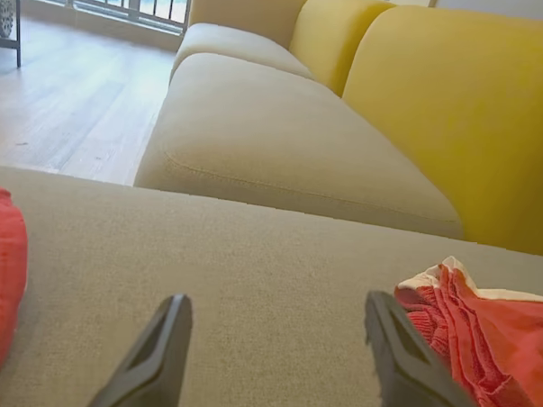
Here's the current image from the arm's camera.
So how far away from us is the spot at [137, 59] in this picture? (in cm) 307.5 cm
Which is the closer of the two, the folded garment at pixel [538, 375] or the spot at [312, 190]? The folded garment at pixel [538, 375]
What is the depth value of the spot at [34, 322]? (in cm) 25.3 cm
Tell me how far it is between the spot at [413, 223] and the folded garment at pixel [538, 375]. (in cm) 49.8 cm
